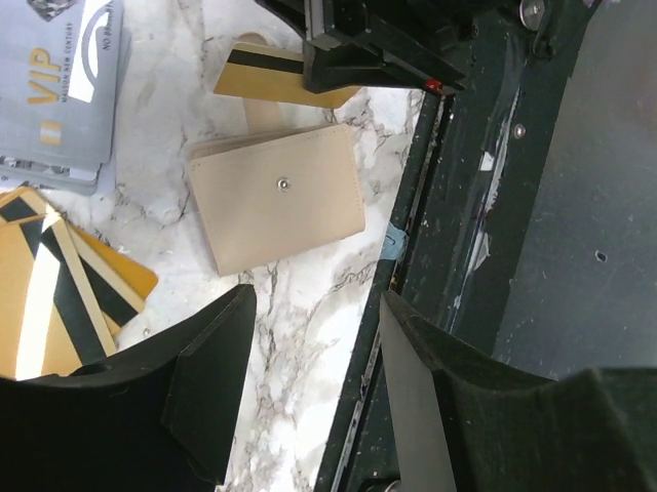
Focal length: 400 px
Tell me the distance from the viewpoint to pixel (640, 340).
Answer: 51.2cm
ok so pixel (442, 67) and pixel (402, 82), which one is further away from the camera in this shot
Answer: pixel (402, 82)
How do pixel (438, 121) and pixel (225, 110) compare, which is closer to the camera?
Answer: pixel (225, 110)
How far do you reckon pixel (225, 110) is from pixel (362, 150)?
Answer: 10.0cm
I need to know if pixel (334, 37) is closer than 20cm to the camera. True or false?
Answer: true
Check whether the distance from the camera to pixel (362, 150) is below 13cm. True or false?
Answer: false
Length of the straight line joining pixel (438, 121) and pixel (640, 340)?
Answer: 42.7cm
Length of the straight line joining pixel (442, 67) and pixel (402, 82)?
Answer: 5.0cm
